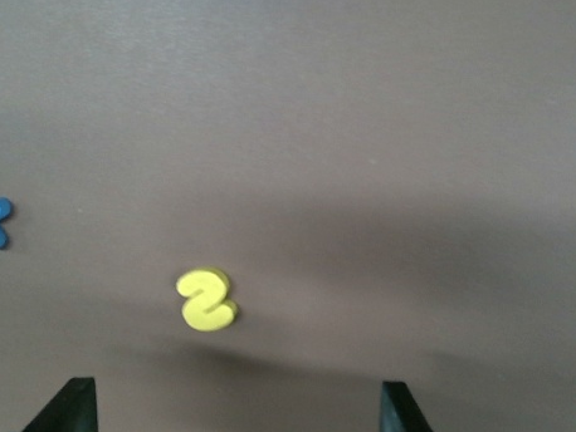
| depth of the spot at x=569, y=239 | 187 mm. |
| the spot at x=509, y=146 distance from viewpoint | 183 mm. |
| camera range to the spot at x=110, y=166 | 194 mm. |
| the spot at x=476, y=352 distance to camera | 197 mm. |
| dist the spot at x=260, y=407 to the spot at x=110, y=166 | 119 mm. |
